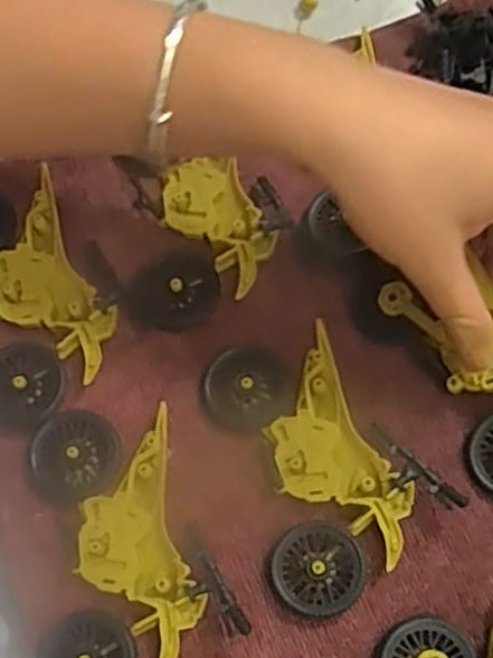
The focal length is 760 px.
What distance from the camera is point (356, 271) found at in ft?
1.13

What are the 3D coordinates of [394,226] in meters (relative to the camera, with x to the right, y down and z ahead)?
(0.050, -0.033, 0.267)

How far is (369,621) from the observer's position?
0.29 m

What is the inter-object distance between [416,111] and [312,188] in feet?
0.39

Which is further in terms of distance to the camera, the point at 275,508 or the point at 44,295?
the point at 44,295

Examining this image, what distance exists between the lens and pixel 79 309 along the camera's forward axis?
337mm

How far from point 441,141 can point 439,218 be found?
0.079 ft

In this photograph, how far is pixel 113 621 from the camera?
0.923ft

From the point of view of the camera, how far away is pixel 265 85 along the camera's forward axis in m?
0.25

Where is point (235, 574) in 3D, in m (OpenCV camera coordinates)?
(-0.005, 0.101, 0.298)

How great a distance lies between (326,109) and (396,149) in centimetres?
2.6

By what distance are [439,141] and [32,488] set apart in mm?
205

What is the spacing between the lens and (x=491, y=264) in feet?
1.09

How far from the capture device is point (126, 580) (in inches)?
11.38

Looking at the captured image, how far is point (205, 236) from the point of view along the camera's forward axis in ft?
1.17

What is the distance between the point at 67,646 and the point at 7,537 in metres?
0.05

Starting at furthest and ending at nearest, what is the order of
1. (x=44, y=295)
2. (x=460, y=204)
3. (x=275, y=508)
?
(x=44, y=295), (x=275, y=508), (x=460, y=204)

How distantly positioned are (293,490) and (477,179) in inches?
5.37

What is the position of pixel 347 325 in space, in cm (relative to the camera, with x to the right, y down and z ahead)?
(4.5, 0.0, 34.3)

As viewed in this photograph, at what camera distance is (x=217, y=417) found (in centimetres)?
32.3

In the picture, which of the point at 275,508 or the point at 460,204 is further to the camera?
the point at 275,508

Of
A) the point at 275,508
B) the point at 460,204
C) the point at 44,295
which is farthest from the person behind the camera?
the point at 44,295
